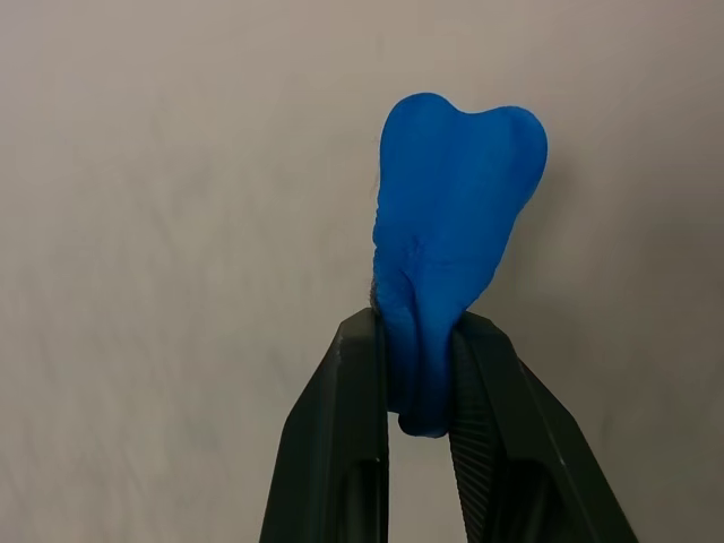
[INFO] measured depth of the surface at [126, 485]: 154 millimeters
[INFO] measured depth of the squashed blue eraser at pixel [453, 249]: 87 millimeters
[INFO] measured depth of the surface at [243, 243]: 156 millimeters
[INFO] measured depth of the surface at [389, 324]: 84 millimeters
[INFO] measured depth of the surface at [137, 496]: 152 millimeters
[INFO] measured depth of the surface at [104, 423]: 159 millimeters
